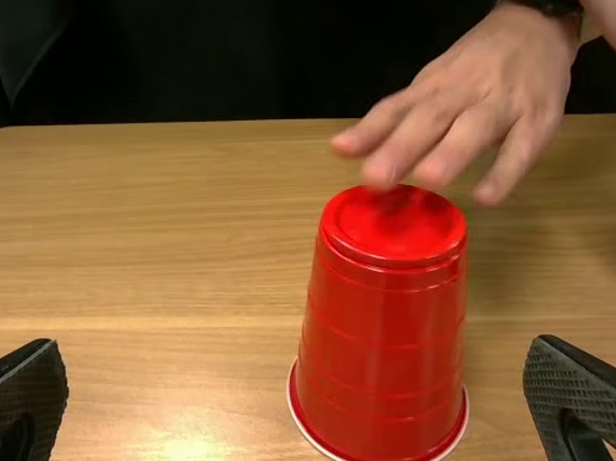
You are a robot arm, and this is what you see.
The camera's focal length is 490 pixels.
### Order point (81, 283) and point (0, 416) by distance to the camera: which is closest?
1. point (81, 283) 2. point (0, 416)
2. point (0, 416)

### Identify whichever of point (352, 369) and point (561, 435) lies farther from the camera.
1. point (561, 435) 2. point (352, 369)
2. point (352, 369)

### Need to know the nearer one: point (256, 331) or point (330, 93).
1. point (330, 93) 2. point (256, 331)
2. point (256, 331)

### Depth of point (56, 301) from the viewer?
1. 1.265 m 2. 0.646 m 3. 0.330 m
3. 0.330 m

